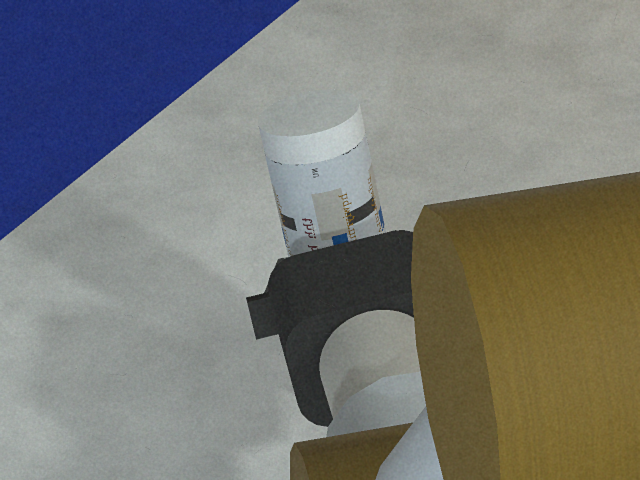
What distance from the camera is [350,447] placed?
0.826 m

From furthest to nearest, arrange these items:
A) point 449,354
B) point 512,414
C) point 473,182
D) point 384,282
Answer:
point 473,182
point 384,282
point 449,354
point 512,414

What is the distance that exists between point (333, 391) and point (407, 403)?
0.231 feet

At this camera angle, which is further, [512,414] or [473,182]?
[473,182]

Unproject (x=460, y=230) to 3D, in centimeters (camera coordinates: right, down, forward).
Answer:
(3.5, -0.2, 54.4)

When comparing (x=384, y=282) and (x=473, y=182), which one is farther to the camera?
(x=473, y=182)

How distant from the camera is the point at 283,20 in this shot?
146.9 centimetres

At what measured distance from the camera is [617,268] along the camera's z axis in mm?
534

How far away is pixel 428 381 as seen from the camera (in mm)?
603

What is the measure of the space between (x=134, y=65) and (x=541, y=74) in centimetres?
180.9

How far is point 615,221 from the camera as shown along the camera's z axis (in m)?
0.544

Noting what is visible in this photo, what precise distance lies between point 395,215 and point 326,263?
0.900 ft

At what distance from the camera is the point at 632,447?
1.741ft

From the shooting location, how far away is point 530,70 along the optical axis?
4.595ft

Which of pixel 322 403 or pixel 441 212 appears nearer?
pixel 441 212

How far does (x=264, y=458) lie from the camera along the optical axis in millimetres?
1101

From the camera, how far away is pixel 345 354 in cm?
94.2

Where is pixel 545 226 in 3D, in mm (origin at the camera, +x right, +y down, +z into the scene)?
(56, -3, 543)

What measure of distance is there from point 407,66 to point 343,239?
0.384 meters

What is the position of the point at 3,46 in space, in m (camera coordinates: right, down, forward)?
(-0.468, -0.286, 3.215)

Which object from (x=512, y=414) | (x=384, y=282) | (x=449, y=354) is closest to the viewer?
(x=512, y=414)

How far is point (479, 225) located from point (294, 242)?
0.514 meters
